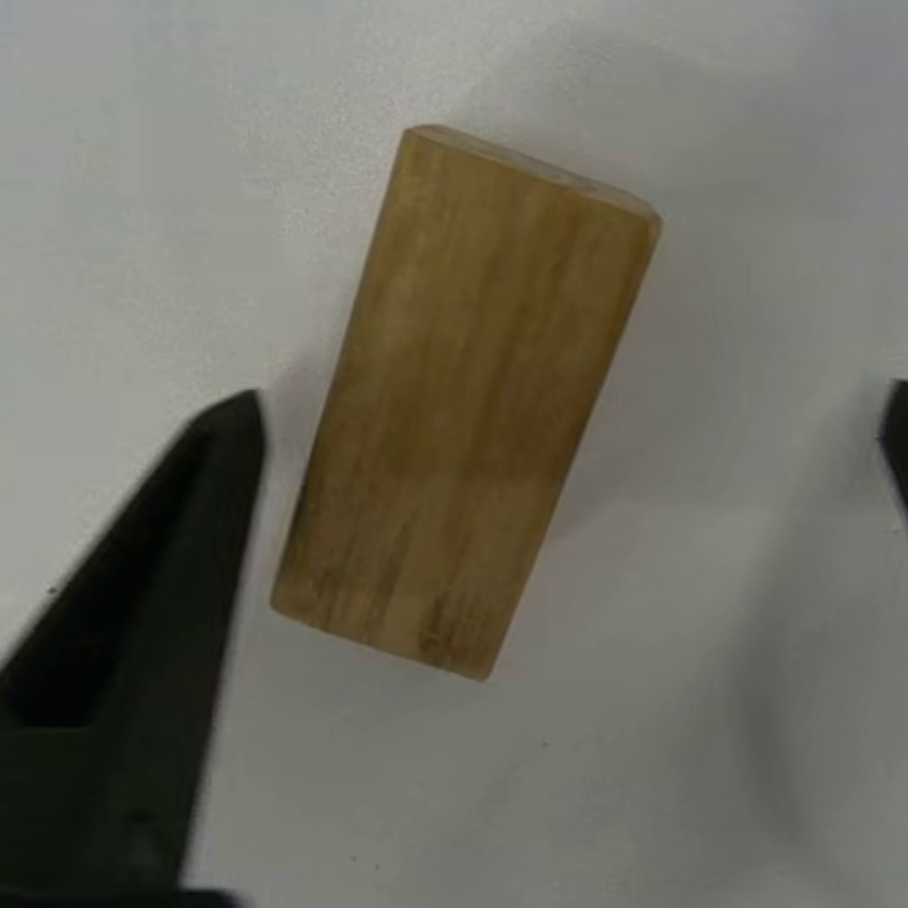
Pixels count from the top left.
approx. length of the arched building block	6.0 cm
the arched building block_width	2.8 cm
